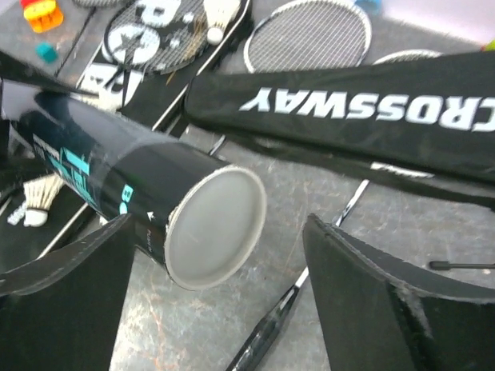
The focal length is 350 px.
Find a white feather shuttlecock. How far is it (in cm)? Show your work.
Pixel: (217, 11)
Opposite edges: (204, 6), (230, 21)
Size in the image = √((230 − 204)² + (21 − 6)²) = 30 px
Physical size ≈ 5.4 cm
Distance = focal length × physical size ÷ size in the image = 350 × 5.4 ÷ 30 = 63.0 cm
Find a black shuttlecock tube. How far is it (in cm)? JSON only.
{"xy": [137, 173], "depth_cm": 18.1}
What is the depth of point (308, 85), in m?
0.537
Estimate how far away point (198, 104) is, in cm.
52.8
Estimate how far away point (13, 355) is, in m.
0.064
